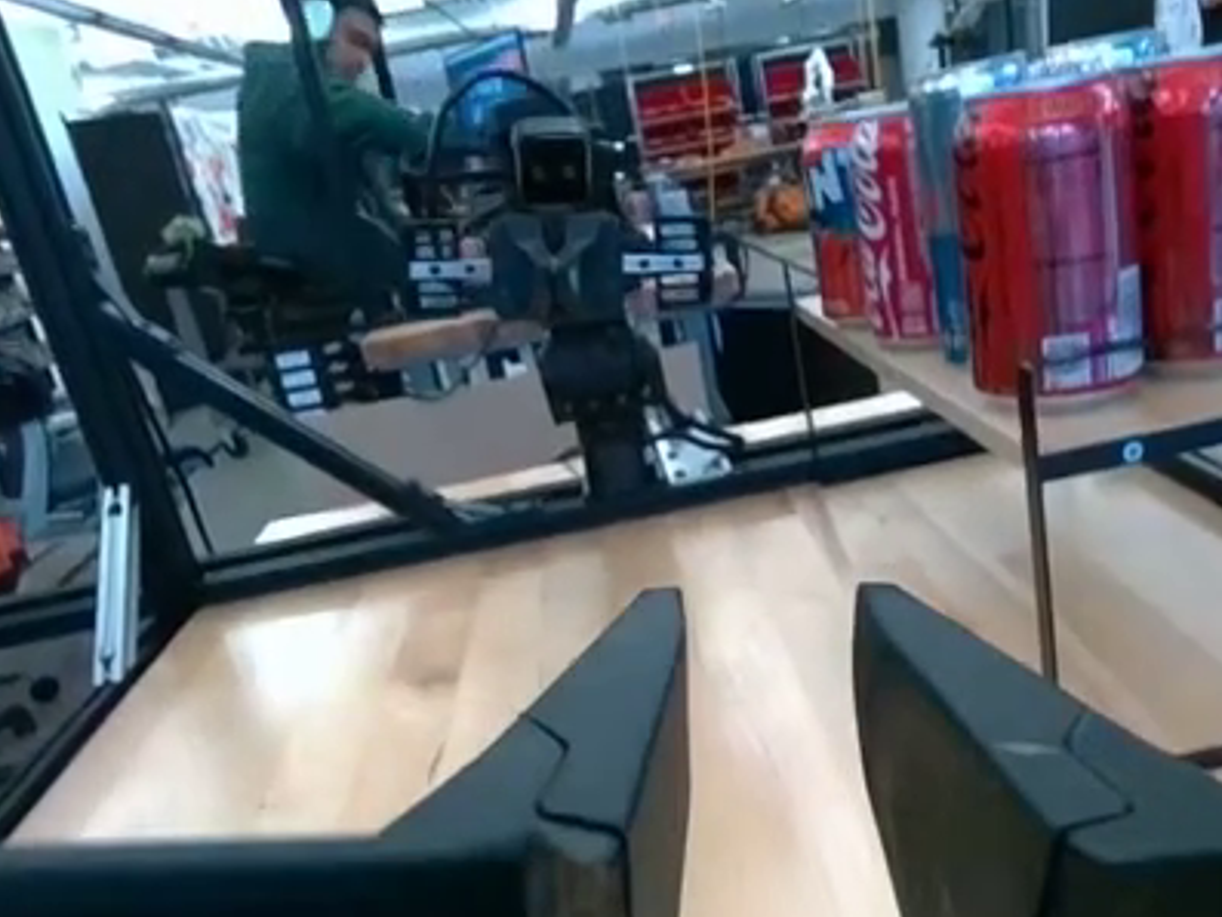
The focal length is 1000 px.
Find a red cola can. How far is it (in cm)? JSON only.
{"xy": [1048, 130], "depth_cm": 35.6}
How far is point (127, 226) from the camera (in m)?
3.842
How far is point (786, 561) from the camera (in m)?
0.664
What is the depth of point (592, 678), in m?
0.082
